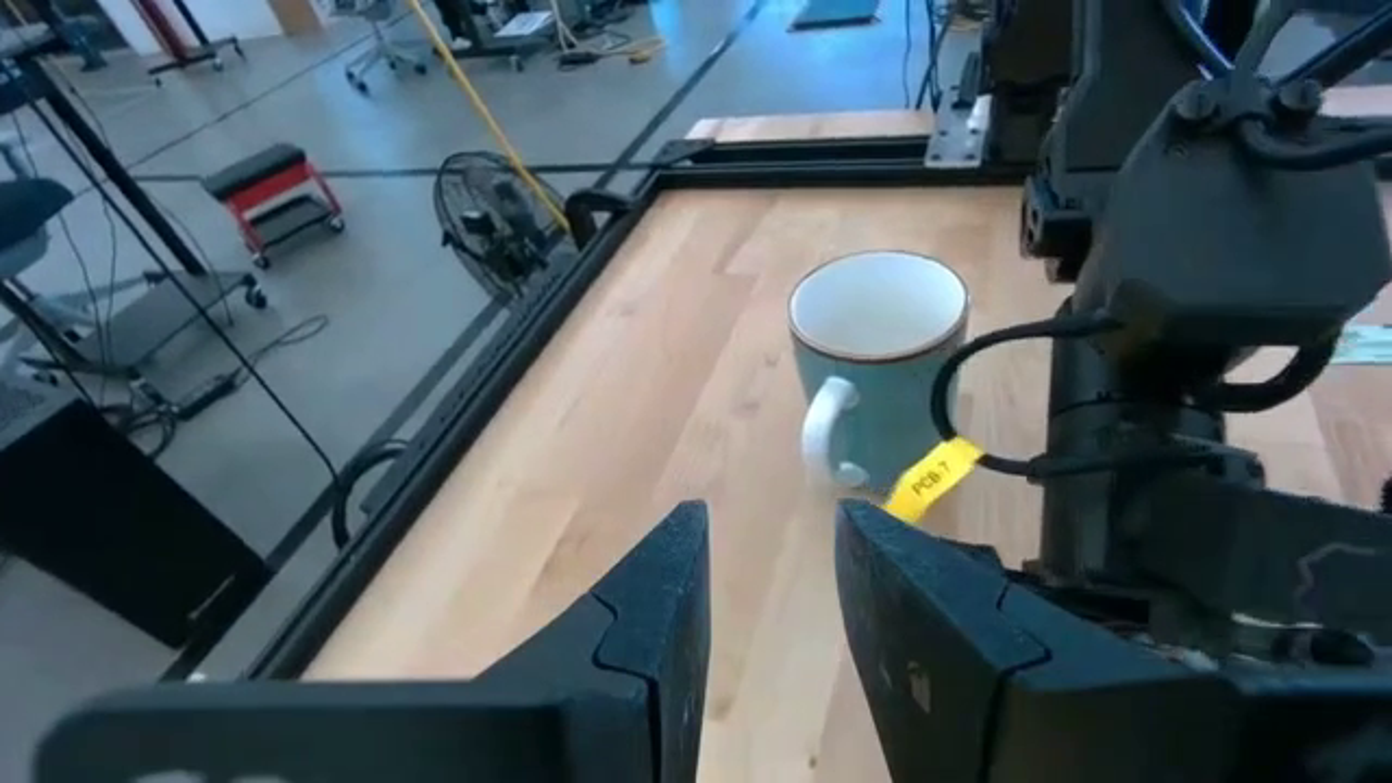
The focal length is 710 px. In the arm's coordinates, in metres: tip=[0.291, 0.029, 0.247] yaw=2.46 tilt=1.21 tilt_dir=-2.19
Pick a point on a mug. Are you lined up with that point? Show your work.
Mug: at (881, 303)
Going straight down, the gripper lands: below the image
Gap right in the image ≈ 0.064 m
Gap up in the image ≈ 0.242 m
Image right, in the arm's axes = (cos(yaw), sin(yaw)) = (cos(2.46), sin(2.46)) = (-0.777, 0.630)
Image up, in the arm's axes = (-sin(yaw), cos(yaw)) = (-0.630, -0.777)
Move = gap right × image right + gap up × image up = 0.064 × (-0.777, 0.630) + 0.242 × (-0.630, -0.777) = (-0.202, -0.148) m
Goal = tip + move = (0.291, 0.029) + (-0.202, -0.148) = (0.089, -0.119) m
Distance to move = √((-0.202)² + (-0.148)²) = 0.250 m
Lined up (within 0.02 m)? 0.250 ≥ 0.02, so no
